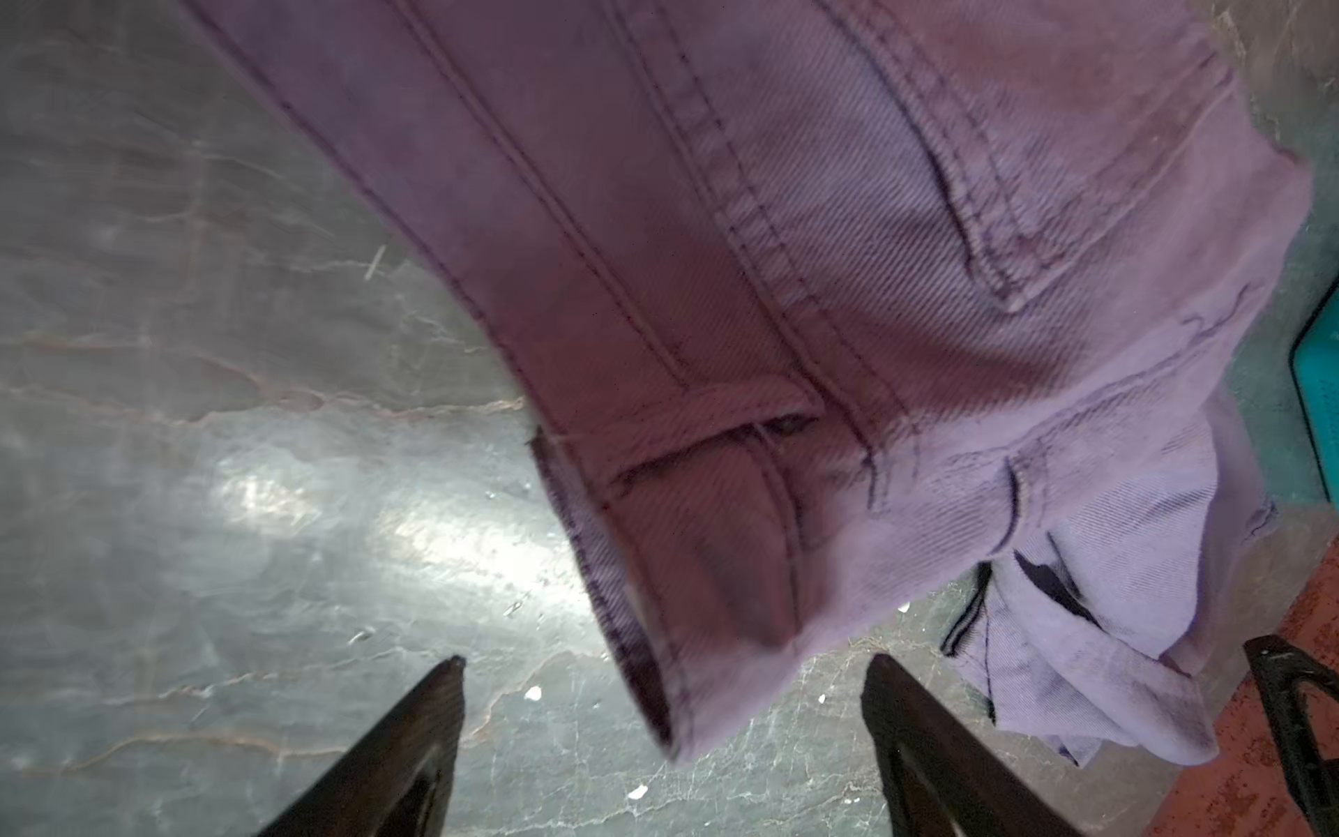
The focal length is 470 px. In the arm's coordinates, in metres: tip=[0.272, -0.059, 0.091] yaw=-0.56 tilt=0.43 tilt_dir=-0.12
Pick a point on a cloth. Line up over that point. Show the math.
Cloth: at (862, 263)
Going straight down, the gripper lands at: (579, 506)
Error right in the picture ≈ 0.050 m
Error up in the picture ≈ 0.076 m
Picture right, in the arm's axes = (cos(yaw), sin(yaw)) = (cos(-0.56), sin(-0.56)) = (0.847, -0.531)
Picture up, in the arm's axes = (-sin(yaw), cos(yaw)) = (0.531, 0.847)
Move = error right · picture right + error up · picture up = 0.050 · (0.847, -0.531) + 0.076 · (0.531, 0.847) = (0.083, 0.038) m
New position = tip + move = (0.272, -0.059) + (0.083, 0.038) = (0.355, -0.021) m
Distance to move = √(0.083² + 0.038²) = 0.091 m
Lined up to begin with (within 0.02 m)? 0.091 ≥ 0.02, so no
